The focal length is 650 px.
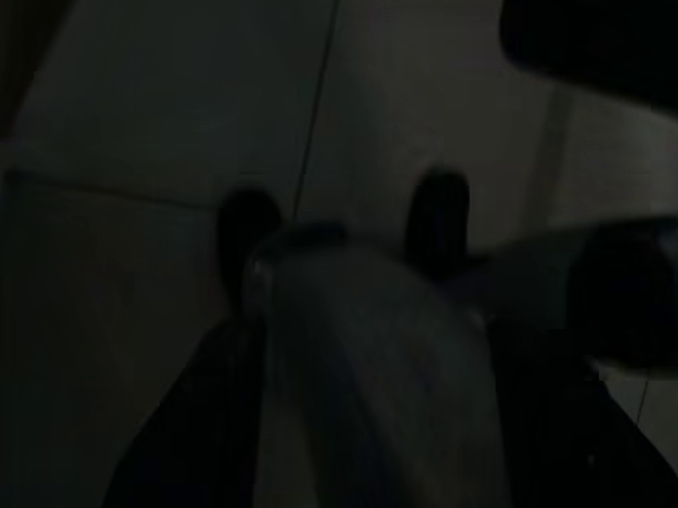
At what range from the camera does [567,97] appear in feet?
2.348

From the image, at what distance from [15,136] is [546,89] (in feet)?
1.740

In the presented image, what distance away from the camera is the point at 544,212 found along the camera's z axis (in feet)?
2.404

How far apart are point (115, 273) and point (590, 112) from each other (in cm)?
54.0

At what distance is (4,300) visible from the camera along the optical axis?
21.56 inches

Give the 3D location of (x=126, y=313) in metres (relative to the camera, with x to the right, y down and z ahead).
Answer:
(-0.193, 0.054, 0.589)

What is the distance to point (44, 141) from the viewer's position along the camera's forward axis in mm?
545

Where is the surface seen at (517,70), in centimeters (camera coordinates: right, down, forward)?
(19.0, -19.6, 68.6)

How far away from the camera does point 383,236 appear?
0.670m

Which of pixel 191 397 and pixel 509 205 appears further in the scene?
pixel 509 205

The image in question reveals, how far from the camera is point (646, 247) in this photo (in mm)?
391

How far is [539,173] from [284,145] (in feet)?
0.964

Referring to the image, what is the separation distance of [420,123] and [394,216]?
9.9cm

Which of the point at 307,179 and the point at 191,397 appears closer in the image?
the point at 191,397

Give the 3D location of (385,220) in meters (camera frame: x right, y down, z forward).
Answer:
(0.047, -0.035, 0.667)

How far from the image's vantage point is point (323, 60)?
24.39 inches

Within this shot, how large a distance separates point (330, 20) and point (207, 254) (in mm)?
251

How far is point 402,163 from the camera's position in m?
0.664

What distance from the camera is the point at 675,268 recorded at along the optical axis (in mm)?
365

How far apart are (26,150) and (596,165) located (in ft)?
1.971

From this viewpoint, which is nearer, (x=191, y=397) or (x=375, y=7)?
(x=191, y=397)
